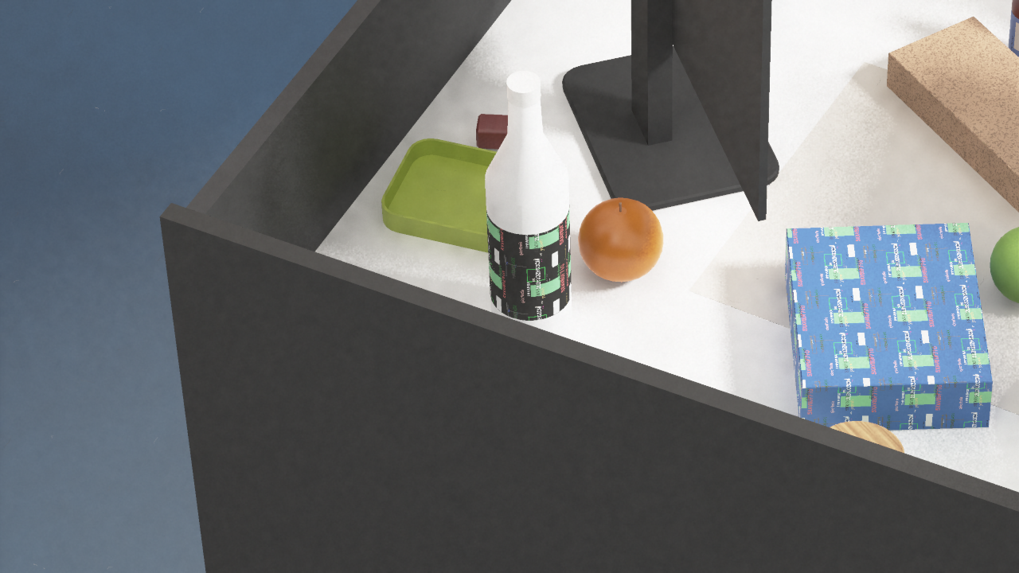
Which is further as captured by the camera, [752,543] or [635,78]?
[635,78]

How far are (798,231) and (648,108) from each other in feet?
0.74

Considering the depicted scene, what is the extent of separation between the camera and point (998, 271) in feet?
11.44

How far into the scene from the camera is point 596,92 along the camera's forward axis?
3.74 metres

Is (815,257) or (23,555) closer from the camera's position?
(815,257)

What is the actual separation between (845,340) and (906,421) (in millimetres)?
92

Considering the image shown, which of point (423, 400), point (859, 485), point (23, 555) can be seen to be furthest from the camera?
point (23, 555)

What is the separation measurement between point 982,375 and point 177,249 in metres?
0.73

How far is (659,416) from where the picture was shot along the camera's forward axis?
316.9 cm

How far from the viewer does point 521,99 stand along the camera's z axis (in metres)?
3.31

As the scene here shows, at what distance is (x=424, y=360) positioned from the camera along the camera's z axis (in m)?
3.27

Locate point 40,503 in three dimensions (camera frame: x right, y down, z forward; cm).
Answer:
(-56.8, 26.3, 452.2)

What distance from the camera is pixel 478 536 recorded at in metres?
3.40

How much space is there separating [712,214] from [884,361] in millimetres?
307

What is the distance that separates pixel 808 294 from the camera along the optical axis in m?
3.45

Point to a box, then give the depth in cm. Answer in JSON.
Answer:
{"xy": [888, 326], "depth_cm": 341.7}

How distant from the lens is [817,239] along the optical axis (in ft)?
11.49

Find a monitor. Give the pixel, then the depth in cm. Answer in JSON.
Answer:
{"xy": [665, 113], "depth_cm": 365.5}

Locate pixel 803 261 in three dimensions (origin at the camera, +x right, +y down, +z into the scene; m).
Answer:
(0.274, -0.023, 3.482)
